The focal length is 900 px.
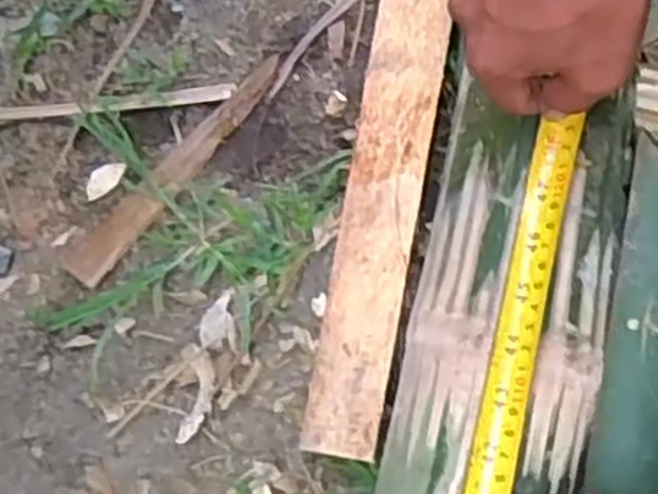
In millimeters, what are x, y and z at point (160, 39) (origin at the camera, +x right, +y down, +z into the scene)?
(-111, -138, 599)

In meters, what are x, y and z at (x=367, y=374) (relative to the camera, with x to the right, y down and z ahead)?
(0.022, 0.069, 0.500)

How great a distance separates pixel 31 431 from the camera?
1.821 feet

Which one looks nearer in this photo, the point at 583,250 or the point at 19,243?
the point at 583,250

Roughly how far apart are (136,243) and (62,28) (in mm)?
161

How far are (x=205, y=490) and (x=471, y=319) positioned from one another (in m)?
0.204

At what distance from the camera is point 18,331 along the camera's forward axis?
22.24 inches

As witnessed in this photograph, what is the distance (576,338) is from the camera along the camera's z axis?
1.439 ft

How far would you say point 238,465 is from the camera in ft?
1.785

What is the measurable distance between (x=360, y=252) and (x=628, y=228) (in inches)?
5.82

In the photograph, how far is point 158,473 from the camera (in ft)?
1.800

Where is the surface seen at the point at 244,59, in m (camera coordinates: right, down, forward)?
(-0.055, -0.124, 0.594)

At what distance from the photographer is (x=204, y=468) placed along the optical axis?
54.6 centimetres

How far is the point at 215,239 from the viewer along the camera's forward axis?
1.855ft

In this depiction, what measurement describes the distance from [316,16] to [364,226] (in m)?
0.166

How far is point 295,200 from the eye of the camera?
0.563 metres

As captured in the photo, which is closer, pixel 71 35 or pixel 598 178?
pixel 598 178

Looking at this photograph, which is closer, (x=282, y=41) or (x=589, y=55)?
(x=589, y=55)

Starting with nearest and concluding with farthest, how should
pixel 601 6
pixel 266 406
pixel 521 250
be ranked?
1. pixel 601 6
2. pixel 521 250
3. pixel 266 406

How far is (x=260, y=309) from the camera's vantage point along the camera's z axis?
1.811ft

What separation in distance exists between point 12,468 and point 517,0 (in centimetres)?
39.9

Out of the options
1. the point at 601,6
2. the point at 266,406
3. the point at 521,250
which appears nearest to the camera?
the point at 601,6

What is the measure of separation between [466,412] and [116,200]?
0.266 m
